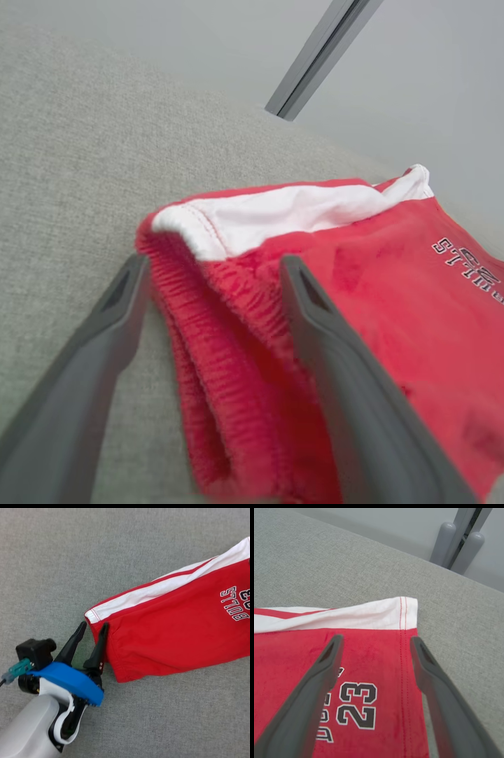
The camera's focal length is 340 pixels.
Camera-to-point at (294, 251) range in centimetres? Digits only.
=> 14.1
In this picture, how far from the camera is the red cloth located at (407, 329) in centimetres? Digits only.
=> 17.2
farther from camera: the point at (417, 133) or the point at (103, 360)?
=> point at (417, 133)
How much farther from the viewer is the point at (453, 28) than the point at (346, 438) in centimetres? Digits only.
=> 47.2
